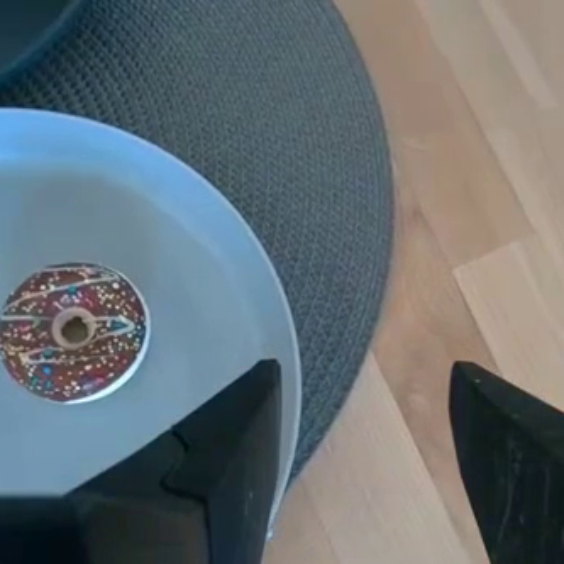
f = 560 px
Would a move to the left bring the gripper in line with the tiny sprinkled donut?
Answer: yes
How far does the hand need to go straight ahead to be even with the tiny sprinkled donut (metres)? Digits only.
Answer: 0.074
